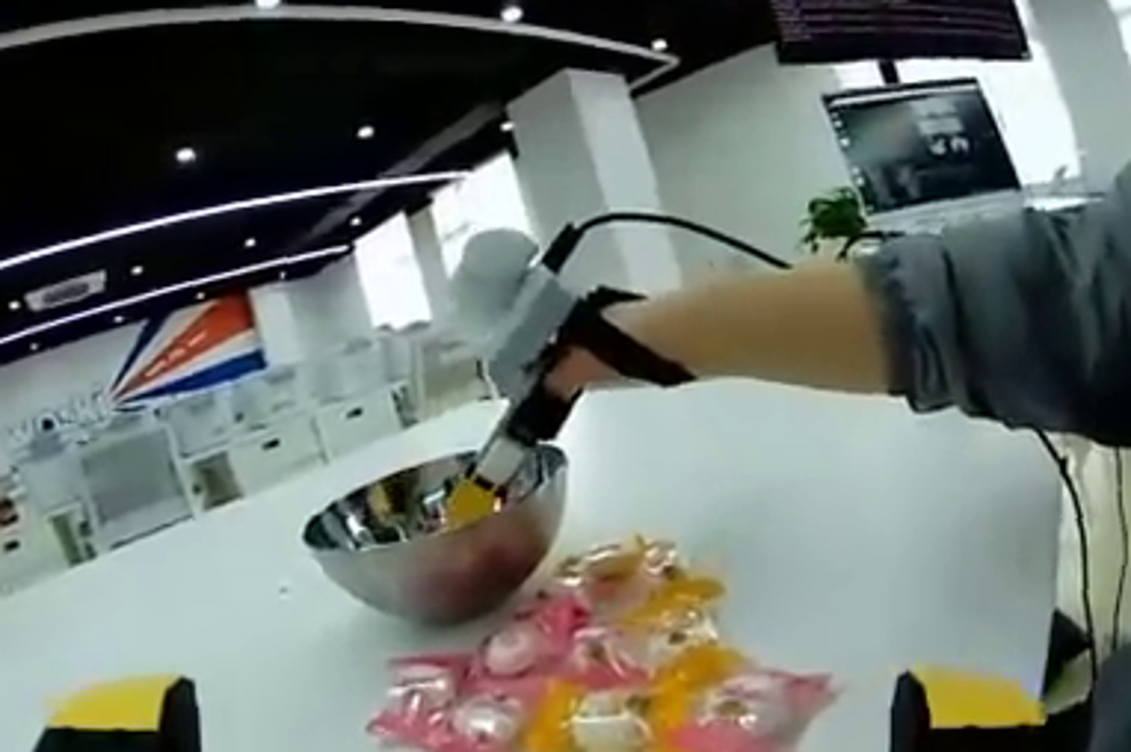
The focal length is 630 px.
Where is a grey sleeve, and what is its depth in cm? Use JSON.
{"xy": [1008, 353], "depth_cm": 26.2}
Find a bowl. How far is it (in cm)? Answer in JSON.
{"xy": [448, 581], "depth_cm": 37.2}
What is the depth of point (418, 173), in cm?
564.0
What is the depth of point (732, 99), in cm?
479.3
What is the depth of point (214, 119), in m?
3.592
